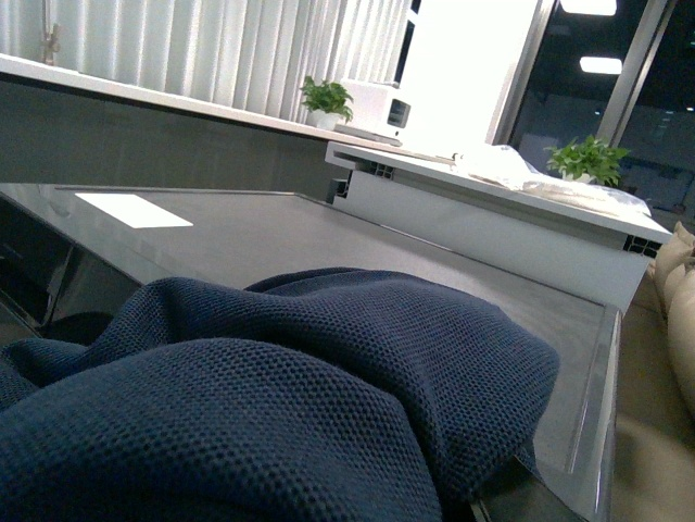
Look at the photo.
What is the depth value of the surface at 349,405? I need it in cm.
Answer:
The camera is 6.1 cm from the surface at 349,405.
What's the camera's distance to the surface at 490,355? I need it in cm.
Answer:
Roughly 7.6 cm.
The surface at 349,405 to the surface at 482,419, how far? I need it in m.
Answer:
Approximately 0.022 m.
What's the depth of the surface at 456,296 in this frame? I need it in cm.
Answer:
I'd say 8.7 cm.
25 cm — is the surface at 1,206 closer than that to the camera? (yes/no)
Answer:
no
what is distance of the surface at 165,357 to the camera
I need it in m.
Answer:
0.066 m.
